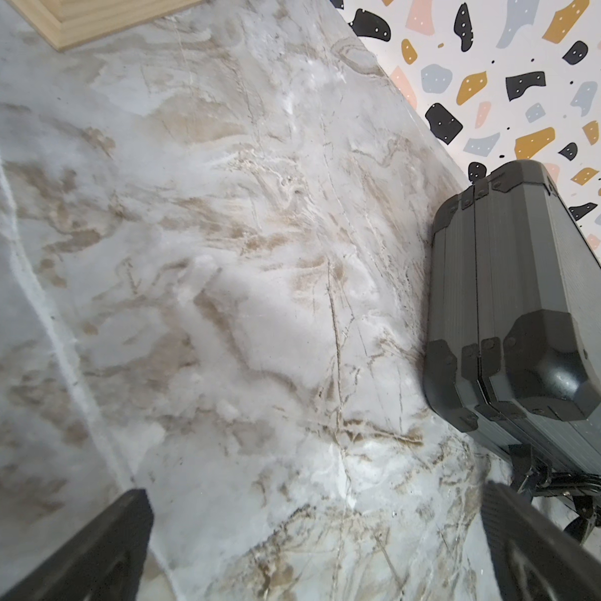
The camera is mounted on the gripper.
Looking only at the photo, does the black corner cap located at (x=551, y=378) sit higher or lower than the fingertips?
The black corner cap located at (x=551, y=378) is higher in the photo.

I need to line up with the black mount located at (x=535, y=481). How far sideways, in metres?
From here, 0.163 metres to the right.

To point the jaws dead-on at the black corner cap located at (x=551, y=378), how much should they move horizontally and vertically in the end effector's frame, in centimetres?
It's 13.1 centimetres to the right and 2.8 centimetres down.

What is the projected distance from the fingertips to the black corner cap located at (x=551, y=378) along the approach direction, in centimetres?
9.0 centimetres in the pointing direction.

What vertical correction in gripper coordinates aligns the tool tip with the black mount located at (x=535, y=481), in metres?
The TCP, moving up or down in gripper coordinates to center on the black mount located at (x=535, y=481), needs to go 0.131 metres down.

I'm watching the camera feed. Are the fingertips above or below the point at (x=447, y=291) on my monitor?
In the image, the fingertips are below the point at (x=447, y=291).

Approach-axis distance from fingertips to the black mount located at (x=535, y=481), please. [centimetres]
Still 10.9 centimetres.

